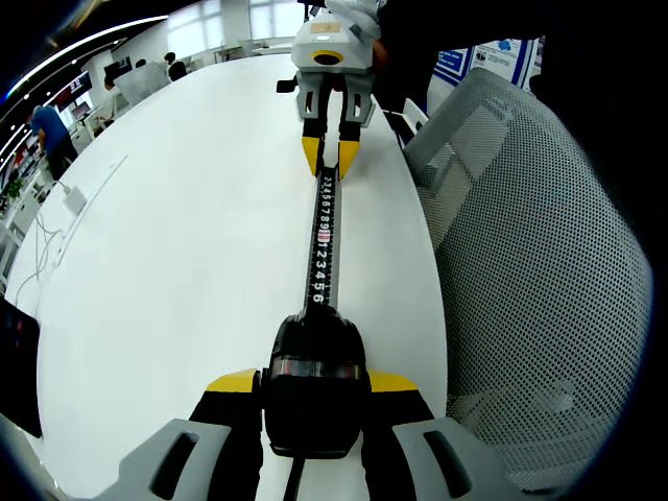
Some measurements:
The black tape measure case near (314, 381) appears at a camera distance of 7.7 cm.
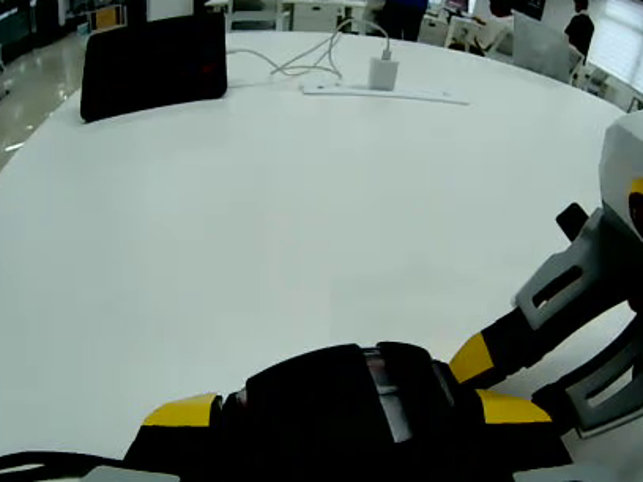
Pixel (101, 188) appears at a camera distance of 27.4 cm.
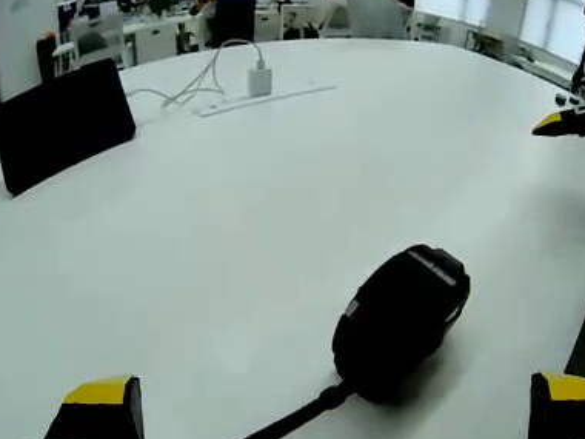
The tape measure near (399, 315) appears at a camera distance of 14.6 cm.
